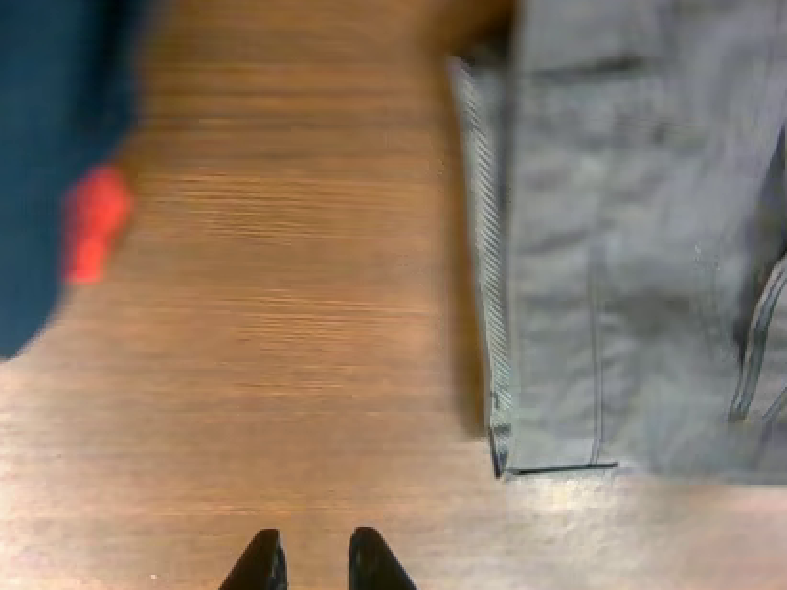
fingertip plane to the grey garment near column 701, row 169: 144 mm
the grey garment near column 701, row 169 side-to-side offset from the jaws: right 129 mm
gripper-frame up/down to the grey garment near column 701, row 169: up 32 mm
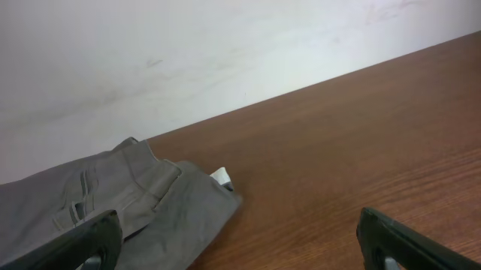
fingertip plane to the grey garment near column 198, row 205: 149 mm
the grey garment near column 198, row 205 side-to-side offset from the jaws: left 50 mm
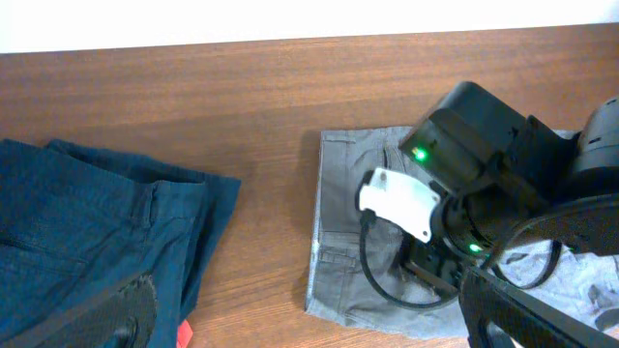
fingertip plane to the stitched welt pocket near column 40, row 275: 147 mm
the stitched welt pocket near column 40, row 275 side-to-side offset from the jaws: left 251 mm
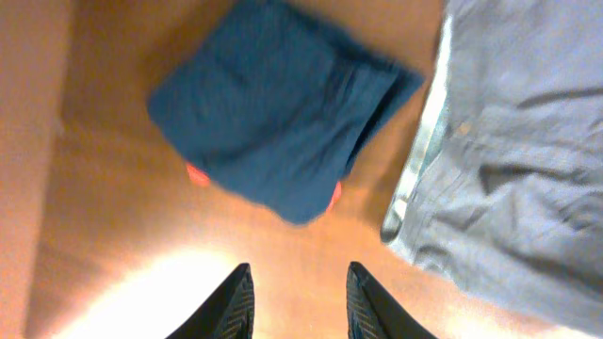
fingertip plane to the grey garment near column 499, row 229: 249 mm
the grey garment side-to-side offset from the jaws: right 256 mm
